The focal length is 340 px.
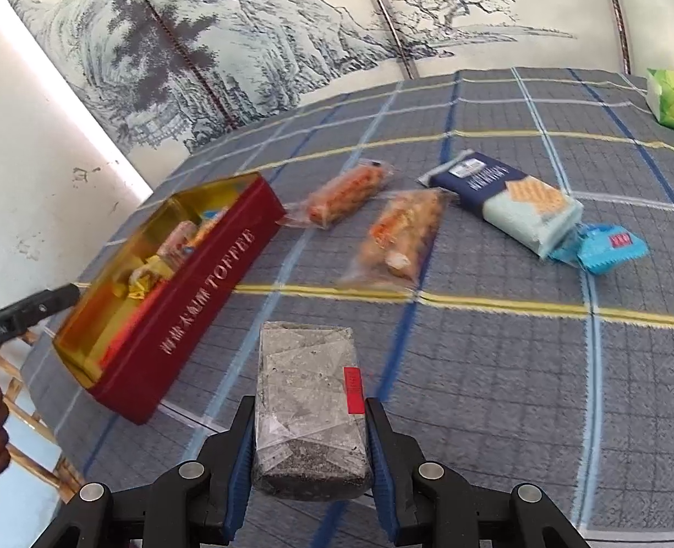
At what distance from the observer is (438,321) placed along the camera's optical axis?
17.6 centimetres

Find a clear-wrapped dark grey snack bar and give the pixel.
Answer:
[308, 391]

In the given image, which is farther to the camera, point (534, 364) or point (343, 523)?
point (534, 364)

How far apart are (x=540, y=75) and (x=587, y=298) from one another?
46.0 centimetres

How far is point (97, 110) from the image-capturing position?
0.86m

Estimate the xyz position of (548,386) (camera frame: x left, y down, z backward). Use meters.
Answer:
(-0.098, 0.047, -0.127)

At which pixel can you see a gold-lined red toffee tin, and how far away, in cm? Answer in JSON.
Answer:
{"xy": [198, 297], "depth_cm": 23.9}

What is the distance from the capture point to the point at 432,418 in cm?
14.0

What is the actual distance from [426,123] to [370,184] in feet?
0.52

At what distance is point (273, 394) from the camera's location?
104 millimetres

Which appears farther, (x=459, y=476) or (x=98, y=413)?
(x=98, y=413)

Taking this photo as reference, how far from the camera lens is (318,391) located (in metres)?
0.10

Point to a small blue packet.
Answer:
[608, 248]

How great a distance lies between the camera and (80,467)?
0.19 meters

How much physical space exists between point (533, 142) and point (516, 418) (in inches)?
10.28

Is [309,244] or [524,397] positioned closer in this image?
[524,397]

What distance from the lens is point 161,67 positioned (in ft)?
2.40

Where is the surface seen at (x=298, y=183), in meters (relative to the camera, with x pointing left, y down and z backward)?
(0.041, -0.102, -0.367)

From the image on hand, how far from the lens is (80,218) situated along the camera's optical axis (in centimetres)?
94.9

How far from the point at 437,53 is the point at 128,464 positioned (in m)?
0.82
